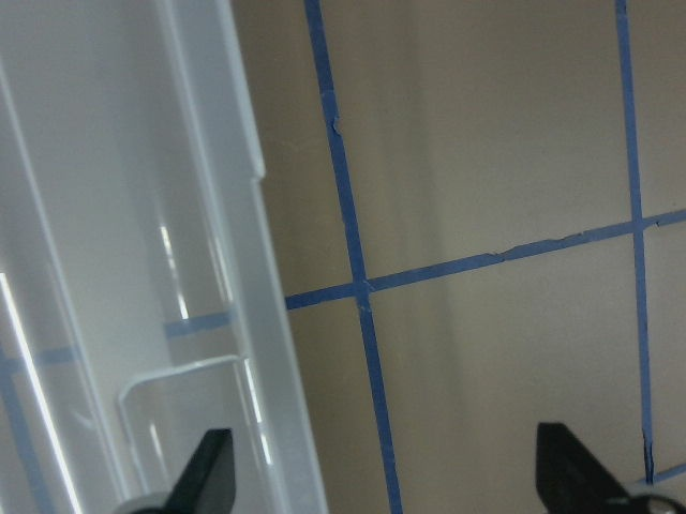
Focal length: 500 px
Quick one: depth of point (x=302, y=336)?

35.2 centimeters.

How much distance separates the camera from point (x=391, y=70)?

33.6 centimeters.

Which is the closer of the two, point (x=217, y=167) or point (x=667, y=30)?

Point (x=217, y=167).

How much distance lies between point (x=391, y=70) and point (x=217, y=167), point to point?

13.4 centimeters.

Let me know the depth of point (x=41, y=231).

30.3 centimeters.

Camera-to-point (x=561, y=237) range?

38.7 centimeters.

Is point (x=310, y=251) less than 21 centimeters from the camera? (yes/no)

No.

